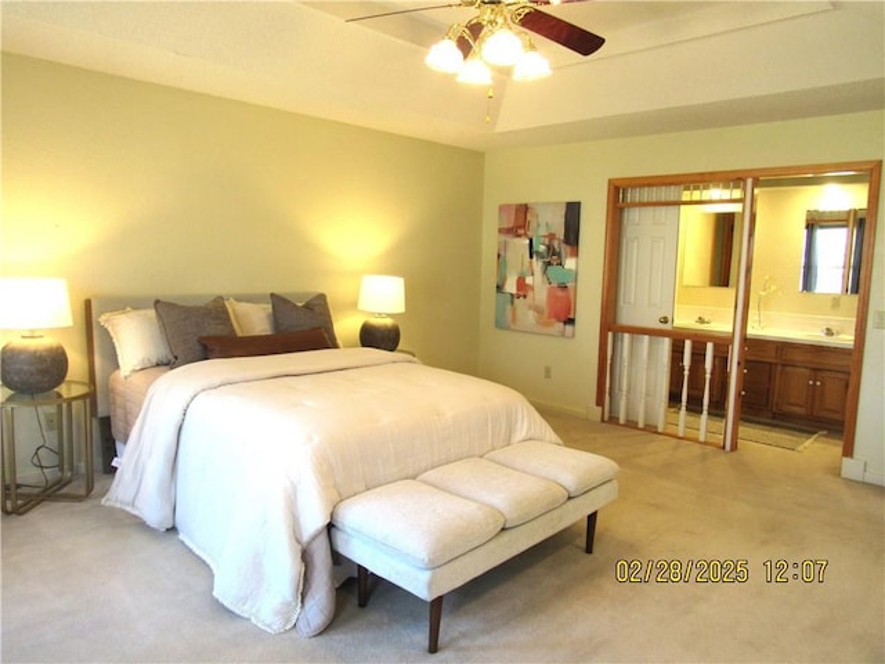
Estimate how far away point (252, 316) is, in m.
4.145
